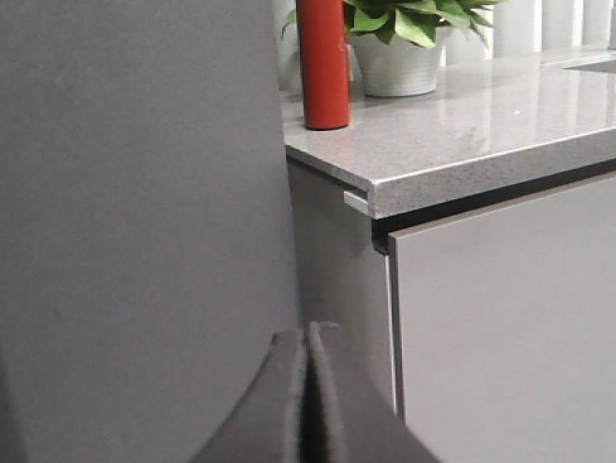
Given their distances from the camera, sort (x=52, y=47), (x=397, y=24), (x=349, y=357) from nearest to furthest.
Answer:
(x=349, y=357) < (x=52, y=47) < (x=397, y=24)

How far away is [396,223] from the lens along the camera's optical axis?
740 mm

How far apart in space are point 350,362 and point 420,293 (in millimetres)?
660

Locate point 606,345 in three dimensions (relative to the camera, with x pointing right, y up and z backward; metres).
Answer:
(0.447, -0.169, -0.955)

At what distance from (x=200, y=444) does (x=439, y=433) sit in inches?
16.26

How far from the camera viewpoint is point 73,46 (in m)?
0.352

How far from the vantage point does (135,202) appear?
42.3 cm

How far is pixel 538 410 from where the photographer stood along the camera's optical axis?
2.998 feet

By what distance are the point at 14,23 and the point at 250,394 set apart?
29.9cm

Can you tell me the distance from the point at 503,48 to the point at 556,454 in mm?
1082

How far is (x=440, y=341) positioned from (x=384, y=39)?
0.538 metres

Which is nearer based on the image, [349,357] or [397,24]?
[349,357]

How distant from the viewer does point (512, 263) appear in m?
0.803

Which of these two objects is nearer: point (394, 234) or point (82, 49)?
point (82, 49)

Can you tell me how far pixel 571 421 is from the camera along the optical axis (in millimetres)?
967

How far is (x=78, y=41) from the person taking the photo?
0.355 metres

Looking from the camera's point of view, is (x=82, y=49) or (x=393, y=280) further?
(x=393, y=280)

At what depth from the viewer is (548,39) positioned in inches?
68.79

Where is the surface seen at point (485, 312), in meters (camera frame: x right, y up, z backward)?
(0.227, -0.102, -0.805)

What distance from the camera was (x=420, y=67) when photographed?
1.119 m

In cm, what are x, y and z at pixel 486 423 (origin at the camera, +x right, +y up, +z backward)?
(24.2, -25.8, -86.3)

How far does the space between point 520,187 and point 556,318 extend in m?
0.210

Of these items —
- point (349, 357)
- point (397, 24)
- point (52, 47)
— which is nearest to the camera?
point (349, 357)
